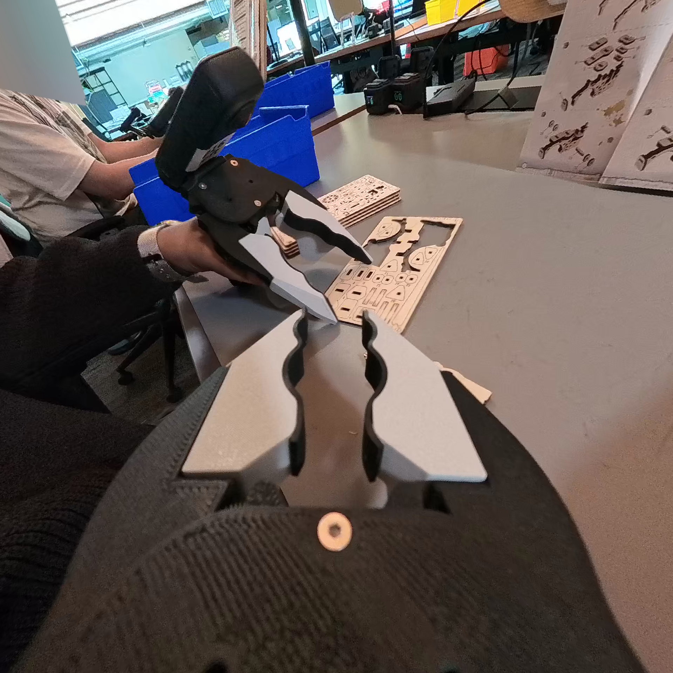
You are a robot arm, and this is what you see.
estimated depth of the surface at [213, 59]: 154 millimeters
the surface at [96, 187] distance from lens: 813 millimeters
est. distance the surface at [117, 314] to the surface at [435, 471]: 359 millimeters
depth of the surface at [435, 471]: 64 millimeters
